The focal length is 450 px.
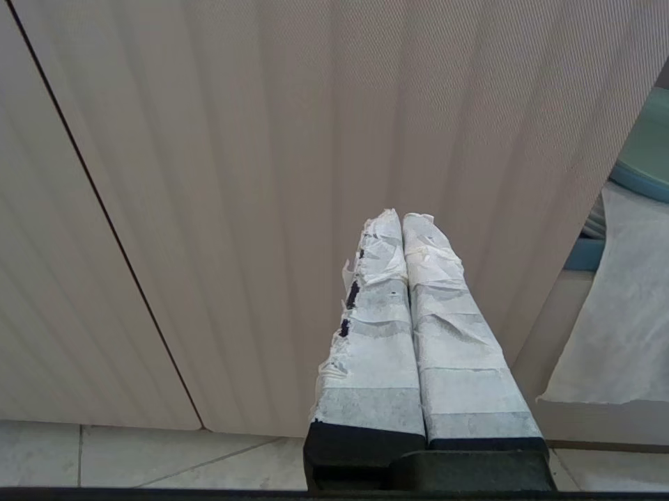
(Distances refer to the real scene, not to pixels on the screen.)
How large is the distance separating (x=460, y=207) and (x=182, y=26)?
23.1 cm

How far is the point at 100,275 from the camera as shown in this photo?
1.490 ft

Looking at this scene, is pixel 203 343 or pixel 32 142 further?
pixel 203 343

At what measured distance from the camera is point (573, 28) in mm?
263

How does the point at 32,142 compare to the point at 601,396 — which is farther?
the point at 601,396

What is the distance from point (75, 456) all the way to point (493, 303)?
64.8 centimetres

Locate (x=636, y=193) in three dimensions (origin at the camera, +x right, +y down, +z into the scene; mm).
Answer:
(292, -55, 421)

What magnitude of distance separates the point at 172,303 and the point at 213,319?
44mm

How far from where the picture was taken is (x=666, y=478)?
2.090 feet

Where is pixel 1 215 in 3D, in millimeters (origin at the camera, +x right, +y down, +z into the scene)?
(-287, -30, 409)

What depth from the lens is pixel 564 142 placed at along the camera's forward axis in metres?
0.31

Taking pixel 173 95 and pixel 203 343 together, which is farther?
pixel 203 343

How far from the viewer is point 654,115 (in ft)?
1.68

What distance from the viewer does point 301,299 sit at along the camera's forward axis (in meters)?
0.45

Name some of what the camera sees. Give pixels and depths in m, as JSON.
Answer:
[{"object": "ribbed cabinet door", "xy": [229, 175], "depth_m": 0.356}]

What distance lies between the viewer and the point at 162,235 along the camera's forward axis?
40.8cm

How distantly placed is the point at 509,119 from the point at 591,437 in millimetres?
553

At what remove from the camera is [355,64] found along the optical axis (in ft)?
0.95
